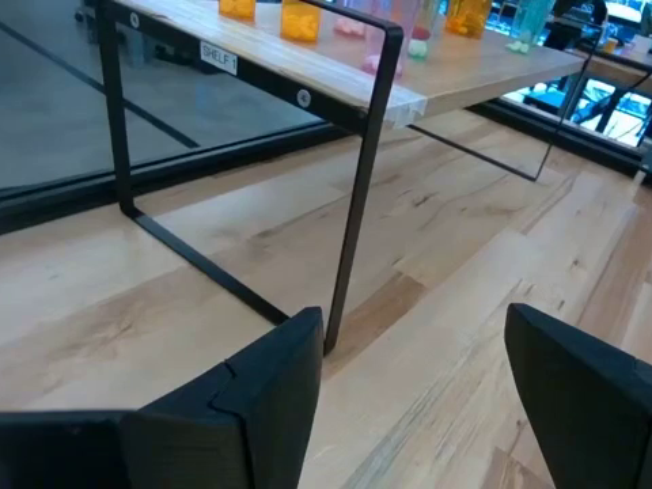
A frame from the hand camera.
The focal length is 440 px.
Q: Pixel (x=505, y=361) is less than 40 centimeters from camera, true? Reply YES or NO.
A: YES
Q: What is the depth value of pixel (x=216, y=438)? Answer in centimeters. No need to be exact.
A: 5 centimeters
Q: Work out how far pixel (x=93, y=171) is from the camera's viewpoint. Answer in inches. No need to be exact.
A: 14 inches
